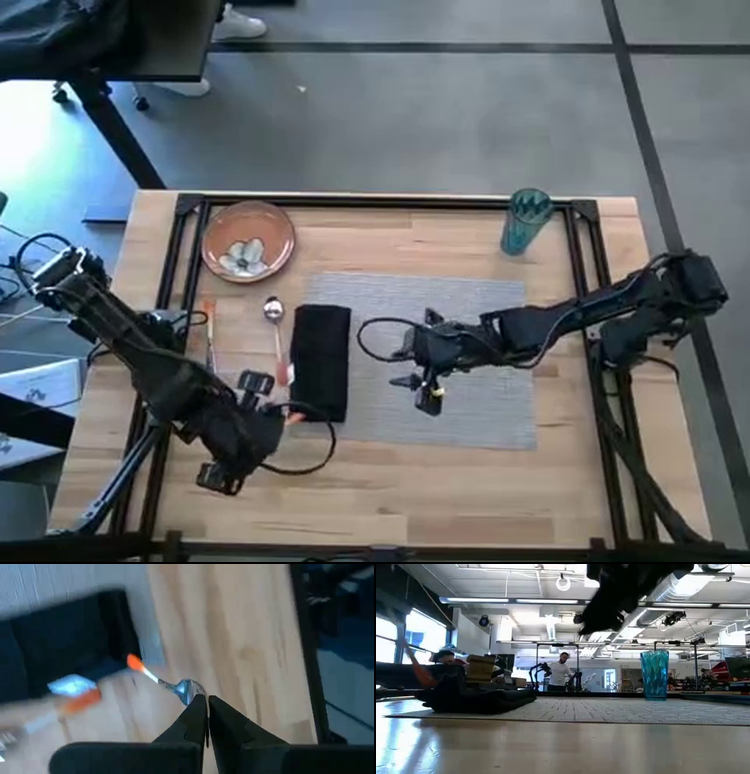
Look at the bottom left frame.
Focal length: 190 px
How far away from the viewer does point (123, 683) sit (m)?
0.265m
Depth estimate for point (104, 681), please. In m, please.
0.264m
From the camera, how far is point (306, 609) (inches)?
10.3in
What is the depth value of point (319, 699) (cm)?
27.5cm
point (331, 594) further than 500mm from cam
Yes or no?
No
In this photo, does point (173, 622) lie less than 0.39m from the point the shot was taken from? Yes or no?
Yes
